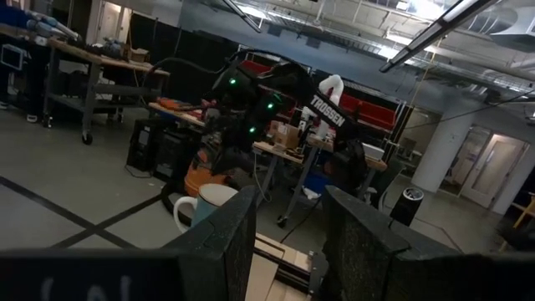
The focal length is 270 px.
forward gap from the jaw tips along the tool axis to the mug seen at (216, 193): 36.9 centimetres
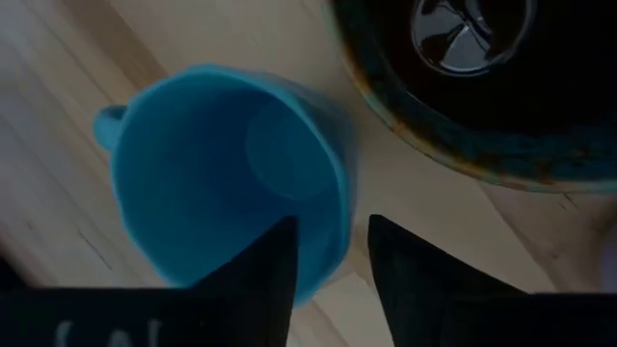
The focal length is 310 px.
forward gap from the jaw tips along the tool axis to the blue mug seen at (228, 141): 7.0 centimetres
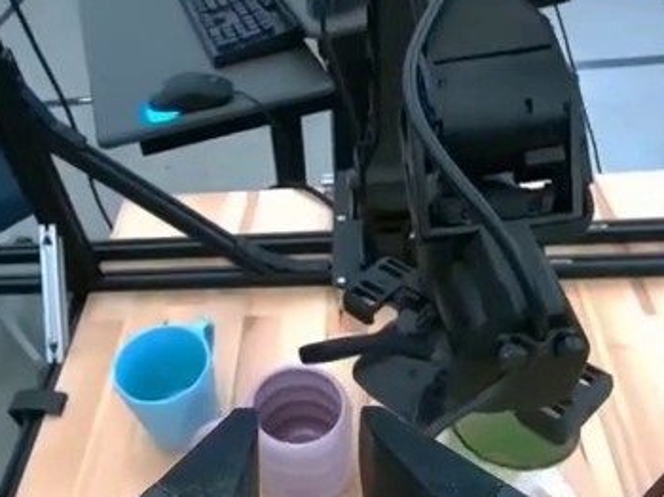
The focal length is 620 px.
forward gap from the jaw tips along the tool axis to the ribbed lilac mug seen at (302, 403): 37.0 centimetres
